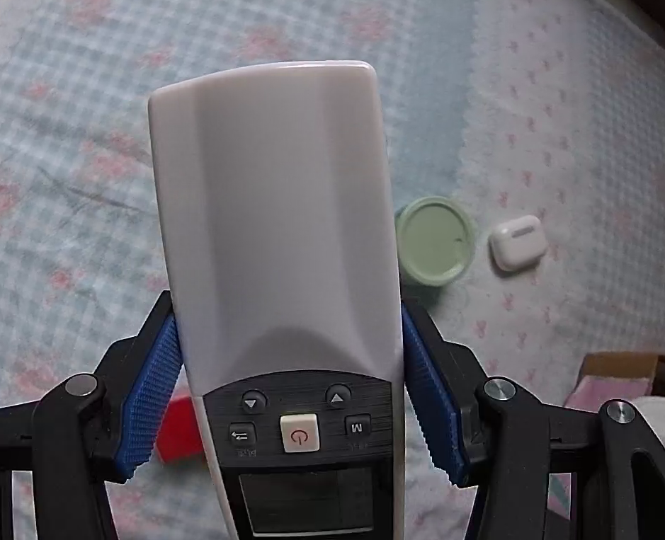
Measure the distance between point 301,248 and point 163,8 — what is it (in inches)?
13.54

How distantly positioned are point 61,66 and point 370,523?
1.266 ft

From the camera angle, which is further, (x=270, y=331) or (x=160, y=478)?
(x=160, y=478)

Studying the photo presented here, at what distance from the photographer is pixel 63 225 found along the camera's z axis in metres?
0.288

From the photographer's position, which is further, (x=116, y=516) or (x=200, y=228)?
(x=116, y=516)

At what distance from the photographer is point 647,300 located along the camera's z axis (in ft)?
1.416

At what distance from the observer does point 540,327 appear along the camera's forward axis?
38.7cm

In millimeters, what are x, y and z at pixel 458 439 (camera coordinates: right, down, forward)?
(24, 32, 75)

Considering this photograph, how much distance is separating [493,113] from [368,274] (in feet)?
1.190

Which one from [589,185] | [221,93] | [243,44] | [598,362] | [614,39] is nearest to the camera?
[221,93]

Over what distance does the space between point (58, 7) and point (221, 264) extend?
376mm

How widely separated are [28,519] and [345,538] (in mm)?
307

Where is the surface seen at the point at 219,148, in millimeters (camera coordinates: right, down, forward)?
(-25, -27, 92)

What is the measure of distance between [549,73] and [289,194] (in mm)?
466

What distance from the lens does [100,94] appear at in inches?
11.72

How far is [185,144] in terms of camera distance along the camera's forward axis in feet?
0.302

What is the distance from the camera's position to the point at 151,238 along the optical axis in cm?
30.6

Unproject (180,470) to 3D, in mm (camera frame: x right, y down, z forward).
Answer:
(-111, 159, 296)

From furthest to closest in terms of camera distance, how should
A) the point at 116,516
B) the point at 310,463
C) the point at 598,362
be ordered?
the point at 598,362 → the point at 116,516 → the point at 310,463

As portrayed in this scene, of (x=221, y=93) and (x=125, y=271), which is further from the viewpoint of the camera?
(x=125, y=271)

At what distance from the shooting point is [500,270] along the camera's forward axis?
1.255 ft

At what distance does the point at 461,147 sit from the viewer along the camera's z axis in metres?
0.380

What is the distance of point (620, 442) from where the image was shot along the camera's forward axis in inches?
2.52
